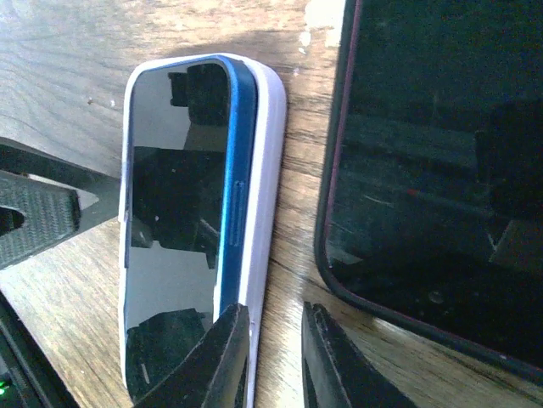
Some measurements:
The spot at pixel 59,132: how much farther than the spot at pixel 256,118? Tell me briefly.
4.6 in, approximately.
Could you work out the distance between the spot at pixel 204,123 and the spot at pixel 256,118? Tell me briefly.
~0.7 in
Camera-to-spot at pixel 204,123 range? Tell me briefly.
The depth is 3.9 in.
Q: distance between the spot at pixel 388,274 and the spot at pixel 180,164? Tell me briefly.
2.8 in or so.
